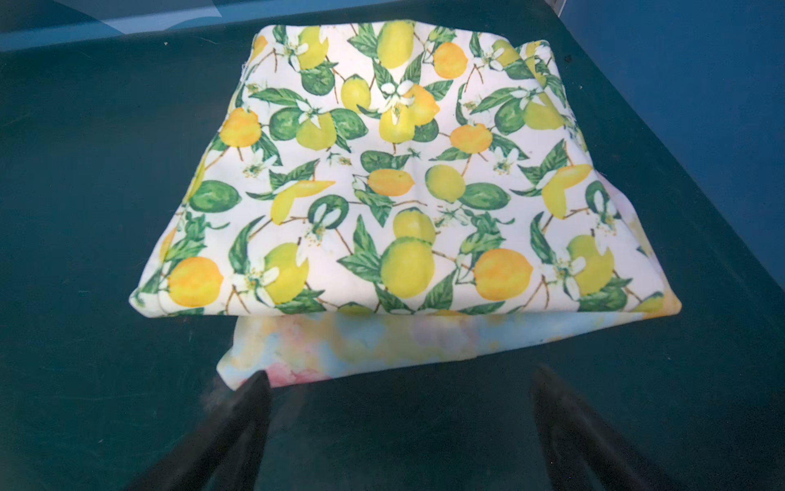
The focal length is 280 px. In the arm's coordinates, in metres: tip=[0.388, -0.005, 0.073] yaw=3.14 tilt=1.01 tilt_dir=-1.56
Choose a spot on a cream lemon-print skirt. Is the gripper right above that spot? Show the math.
Cream lemon-print skirt: pixel (399, 178)
Going straight down, the gripper lands at: (402, 402)
Error right in the picture: about -0.001 m
Error up in the picture: about 0.092 m
Picture right, in the arm's axes = (cos(yaw), sin(yaw)) = (cos(3.14), sin(3.14)) = (-1.000, 0.002)
Picture up, in the arm's axes = (-sin(yaw), cos(yaw)) = (-0.002, -1.000)
Move = error right * picture right + error up * picture up = -0.001 * (-1.000, 0.002) + 0.092 * (-0.002, -1.000) = (0.001, -0.092) m
Goal = tip + move = (0.388, -0.005) + (0.001, -0.092) = (0.389, -0.097) m
Length of the move = sqrt(0.001^2 + (-0.092)^2) = 0.092 m
Lined up (within 0.02 m)? 0.092 >= 0.02, so no
